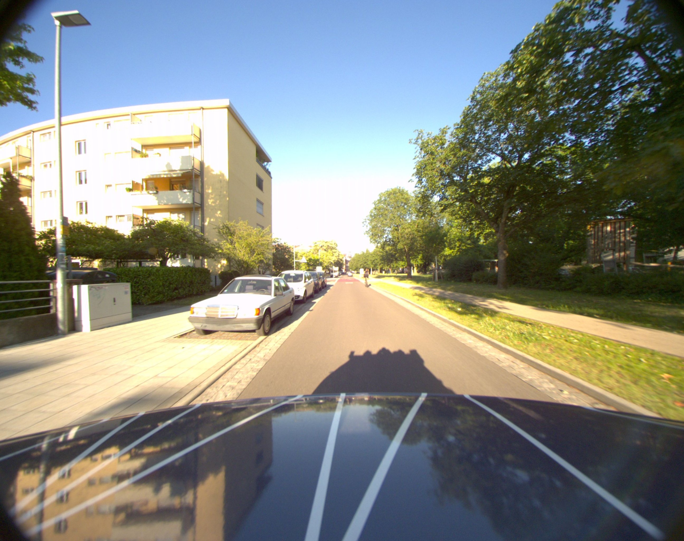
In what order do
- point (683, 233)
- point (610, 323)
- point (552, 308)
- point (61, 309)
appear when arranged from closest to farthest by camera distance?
point (61, 309)
point (610, 323)
point (552, 308)
point (683, 233)

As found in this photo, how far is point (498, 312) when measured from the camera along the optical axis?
26.8 feet

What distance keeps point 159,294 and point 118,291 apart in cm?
385

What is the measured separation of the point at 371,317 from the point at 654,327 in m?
6.77

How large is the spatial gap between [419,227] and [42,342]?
3041 cm

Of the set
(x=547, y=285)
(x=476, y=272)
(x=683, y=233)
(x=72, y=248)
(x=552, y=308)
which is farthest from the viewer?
(x=683, y=233)

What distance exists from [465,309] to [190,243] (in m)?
13.3

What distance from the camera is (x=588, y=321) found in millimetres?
6606

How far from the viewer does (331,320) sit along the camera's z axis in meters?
8.15

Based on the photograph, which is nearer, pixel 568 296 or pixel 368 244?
pixel 568 296

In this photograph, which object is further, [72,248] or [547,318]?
[72,248]

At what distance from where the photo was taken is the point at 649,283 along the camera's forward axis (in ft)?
27.3

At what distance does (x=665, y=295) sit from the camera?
302 inches

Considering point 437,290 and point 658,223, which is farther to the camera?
point 658,223

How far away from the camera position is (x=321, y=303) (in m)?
12.2

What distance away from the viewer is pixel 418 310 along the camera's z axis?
9663mm

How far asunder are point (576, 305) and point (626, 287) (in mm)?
2585

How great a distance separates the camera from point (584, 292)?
994 cm

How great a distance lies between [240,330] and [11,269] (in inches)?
194

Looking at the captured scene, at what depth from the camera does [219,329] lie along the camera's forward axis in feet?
16.5

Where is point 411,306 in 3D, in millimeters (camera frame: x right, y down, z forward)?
(3015, 1480, 10724)

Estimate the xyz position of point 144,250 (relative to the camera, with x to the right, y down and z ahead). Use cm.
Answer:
(-860, -100, 1040)

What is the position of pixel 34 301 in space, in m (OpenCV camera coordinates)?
(-6.88, 0.62, 5.35)
